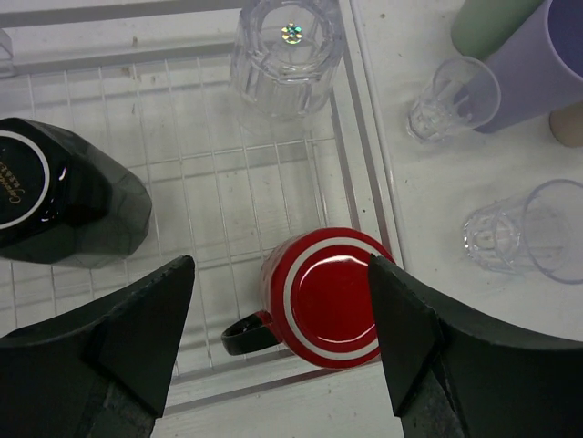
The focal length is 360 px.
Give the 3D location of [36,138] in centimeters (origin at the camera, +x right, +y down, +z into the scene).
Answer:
(-12.2, -3.9, 16.4)

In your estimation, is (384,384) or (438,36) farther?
(438,36)

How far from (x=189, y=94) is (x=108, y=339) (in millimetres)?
297

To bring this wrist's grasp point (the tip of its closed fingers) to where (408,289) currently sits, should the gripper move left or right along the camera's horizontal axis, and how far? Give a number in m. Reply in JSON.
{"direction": "right", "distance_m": 0.039}

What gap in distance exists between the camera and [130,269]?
0.31m

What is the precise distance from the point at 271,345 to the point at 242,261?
128mm

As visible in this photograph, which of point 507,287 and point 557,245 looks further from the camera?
point 507,287

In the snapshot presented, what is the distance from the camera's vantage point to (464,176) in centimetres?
36.8

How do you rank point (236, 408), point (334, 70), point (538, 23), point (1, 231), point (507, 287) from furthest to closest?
point (507, 287)
point (236, 408)
point (538, 23)
point (334, 70)
point (1, 231)

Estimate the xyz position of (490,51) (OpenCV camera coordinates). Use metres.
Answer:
(0.199, -0.175, 0.361)

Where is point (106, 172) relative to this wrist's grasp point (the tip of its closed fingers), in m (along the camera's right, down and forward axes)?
(-0.099, -0.052, 0.050)

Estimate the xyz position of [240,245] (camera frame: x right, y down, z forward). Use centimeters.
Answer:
(-5.3, 2.2, 32.7)

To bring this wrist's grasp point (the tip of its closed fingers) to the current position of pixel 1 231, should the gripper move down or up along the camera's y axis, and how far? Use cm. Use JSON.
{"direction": "up", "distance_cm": 2.0}

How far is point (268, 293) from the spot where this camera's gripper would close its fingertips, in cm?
6.3

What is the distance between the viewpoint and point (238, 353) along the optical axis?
0.737ft

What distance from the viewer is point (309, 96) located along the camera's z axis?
0.770ft

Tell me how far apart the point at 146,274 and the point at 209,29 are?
9.54 inches

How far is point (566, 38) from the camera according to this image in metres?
0.30

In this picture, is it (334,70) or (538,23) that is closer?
(334,70)

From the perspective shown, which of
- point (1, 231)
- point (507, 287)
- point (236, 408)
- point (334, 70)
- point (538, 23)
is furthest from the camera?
point (507, 287)

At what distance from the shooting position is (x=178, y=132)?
331 millimetres

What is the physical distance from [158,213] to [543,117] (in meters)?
0.42

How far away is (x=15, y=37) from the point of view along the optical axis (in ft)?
1.04

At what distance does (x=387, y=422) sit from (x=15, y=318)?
33.8 cm

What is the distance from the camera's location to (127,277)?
310 millimetres

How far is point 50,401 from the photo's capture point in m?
0.07

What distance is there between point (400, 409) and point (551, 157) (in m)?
0.40
